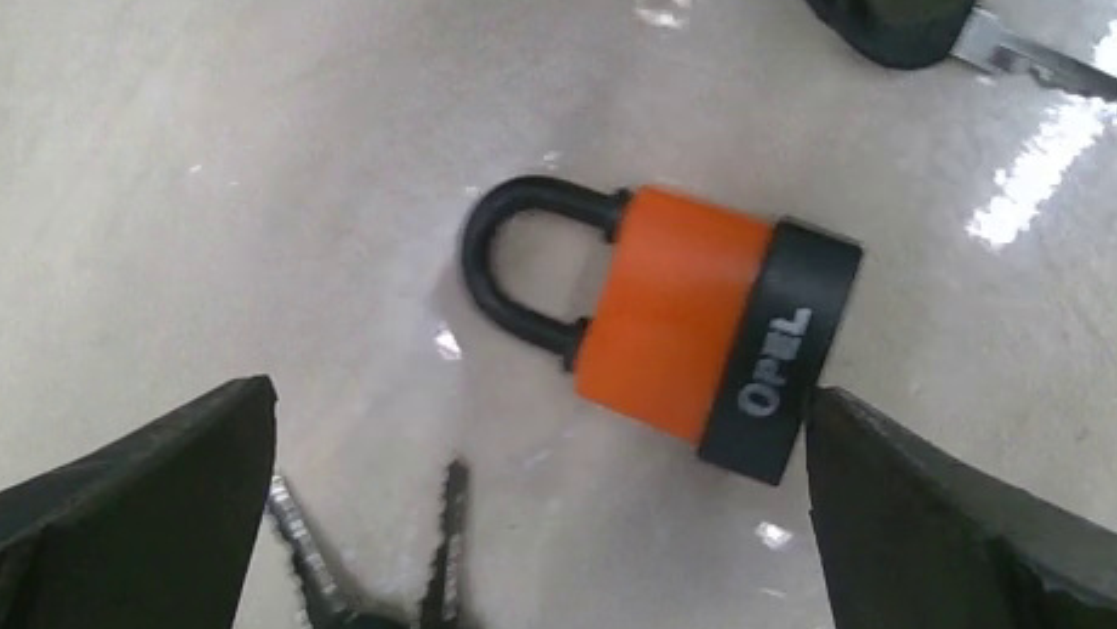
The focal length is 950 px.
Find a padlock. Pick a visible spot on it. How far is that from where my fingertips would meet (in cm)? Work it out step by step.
Where the fingertips would meet: pixel (536, 407), depth ≈ 14.8 cm
Padlock: pixel (705, 341), depth ≈ 16.4 cm
Ahead = object depth − fingertip depth = 16.4 − 14.8 = 1.6 cm
Right of the fingertips ≈ 2.8 cm
Down from the fingertips ≈ -0.9 cm
Distance = √(ahead² + right² + down²) = √(1.6² + 2.8² + (-0.9)²) = 3.3 cm
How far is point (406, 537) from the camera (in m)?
0.203
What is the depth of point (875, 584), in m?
0.115
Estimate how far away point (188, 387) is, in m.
0.207
